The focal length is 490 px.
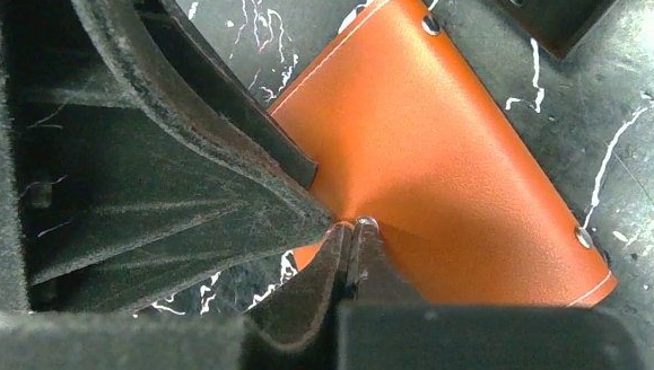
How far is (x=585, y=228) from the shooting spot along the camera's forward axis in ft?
0.450

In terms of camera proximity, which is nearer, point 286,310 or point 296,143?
point 286,310

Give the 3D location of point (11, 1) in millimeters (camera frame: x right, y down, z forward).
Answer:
(-43, -25, 71)

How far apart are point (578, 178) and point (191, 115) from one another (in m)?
0.107

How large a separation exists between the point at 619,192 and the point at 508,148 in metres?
0.035

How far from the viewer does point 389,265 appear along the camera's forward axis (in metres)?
0.106

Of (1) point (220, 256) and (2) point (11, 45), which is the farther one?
(1) point (220, 256)

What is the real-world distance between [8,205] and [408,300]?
6.4 cm

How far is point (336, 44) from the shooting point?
0.487 ft

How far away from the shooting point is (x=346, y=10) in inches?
6.34

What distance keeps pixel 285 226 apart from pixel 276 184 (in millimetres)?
20

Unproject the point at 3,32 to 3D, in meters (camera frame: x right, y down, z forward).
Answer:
(-0.039, -0.019, 0.064)

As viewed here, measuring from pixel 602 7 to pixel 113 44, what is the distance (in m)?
0.083

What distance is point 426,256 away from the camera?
0.145 m

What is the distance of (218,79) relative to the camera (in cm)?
12.8

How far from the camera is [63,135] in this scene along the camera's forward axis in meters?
0.091

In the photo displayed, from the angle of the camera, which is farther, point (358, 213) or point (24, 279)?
point (358, 213)

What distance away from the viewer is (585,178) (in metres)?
0.134

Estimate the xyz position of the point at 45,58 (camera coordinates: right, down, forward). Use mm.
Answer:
(-42, -19, 77)

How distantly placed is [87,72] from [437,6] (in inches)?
4.12

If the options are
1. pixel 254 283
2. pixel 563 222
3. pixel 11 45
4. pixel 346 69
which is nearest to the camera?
pixel 11 45

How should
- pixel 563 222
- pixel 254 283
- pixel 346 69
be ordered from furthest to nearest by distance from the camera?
pixel 254 283 > pixel 346 69 > pixel 563 222

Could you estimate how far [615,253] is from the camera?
13.4cm
